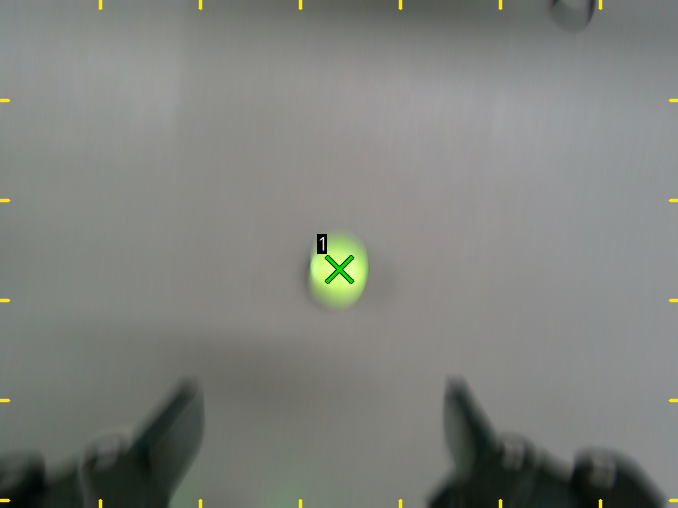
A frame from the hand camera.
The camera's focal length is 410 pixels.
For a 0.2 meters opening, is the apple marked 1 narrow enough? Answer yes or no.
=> yes
